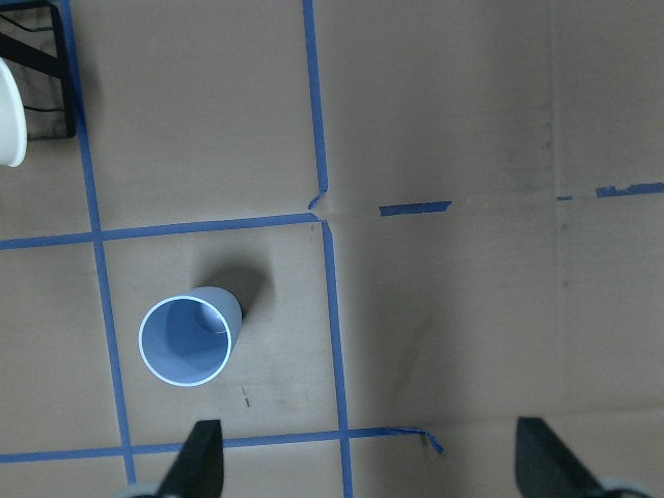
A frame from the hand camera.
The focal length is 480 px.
To line the gripper up with the cup at pixel (188, 334), it needs to move 6.4 in to the left.
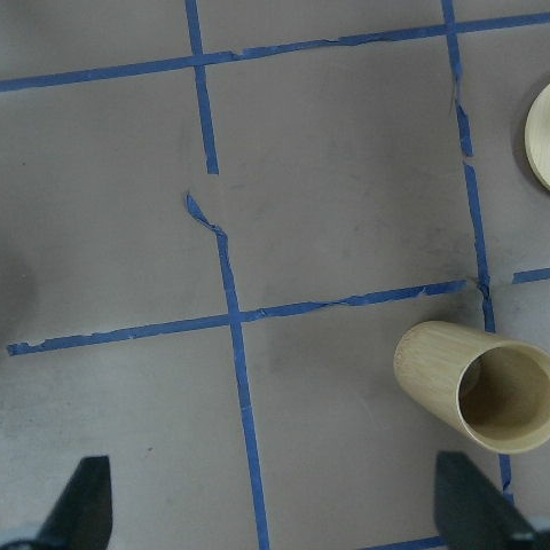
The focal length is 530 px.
To line the gripper up with the cup at pixel (494, 386), it needs to move 8.5 in to the right.
